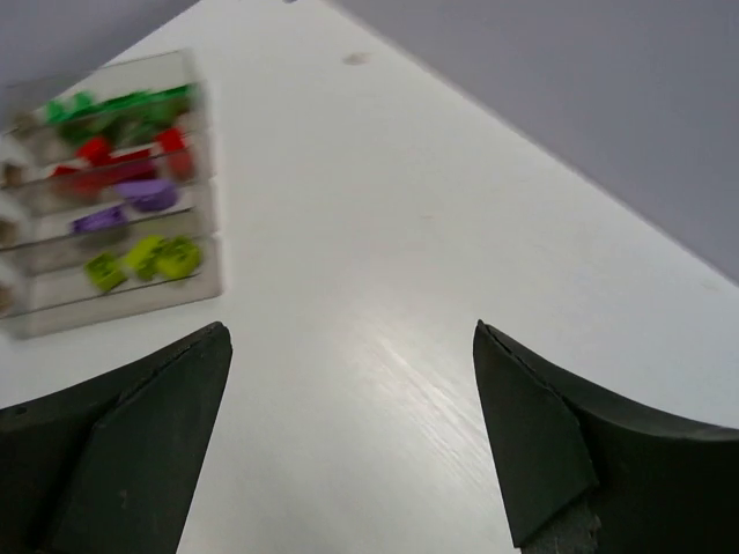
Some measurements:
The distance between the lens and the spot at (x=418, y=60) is 24 inches.
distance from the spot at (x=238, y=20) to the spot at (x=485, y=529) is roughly 28 inches
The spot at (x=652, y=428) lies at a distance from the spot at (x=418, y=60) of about 25 inches.
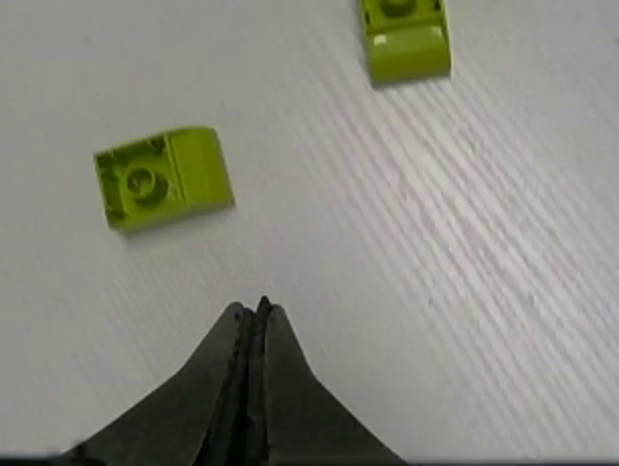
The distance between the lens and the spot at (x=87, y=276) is 13 inches.
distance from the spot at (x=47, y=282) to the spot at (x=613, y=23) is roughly 10 inches
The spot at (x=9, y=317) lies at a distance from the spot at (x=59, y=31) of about 5 inches.
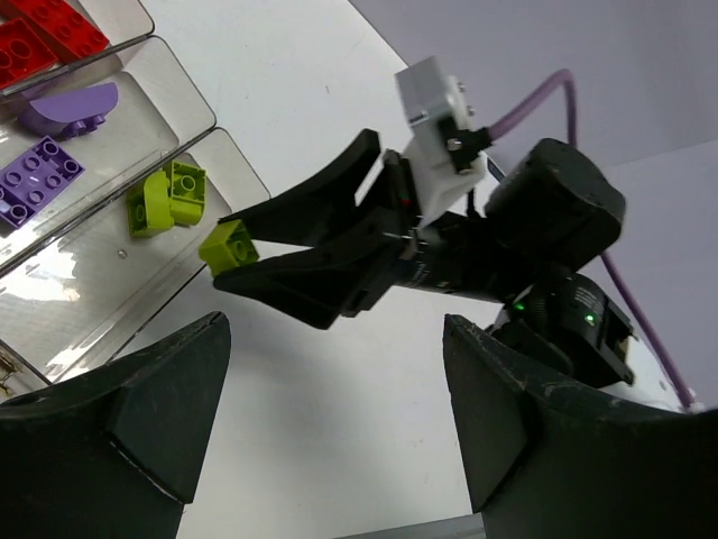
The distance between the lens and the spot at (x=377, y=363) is 23 inches.
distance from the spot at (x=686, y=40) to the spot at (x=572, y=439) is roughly 33 inches
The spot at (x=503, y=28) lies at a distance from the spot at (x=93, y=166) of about 24 inches.
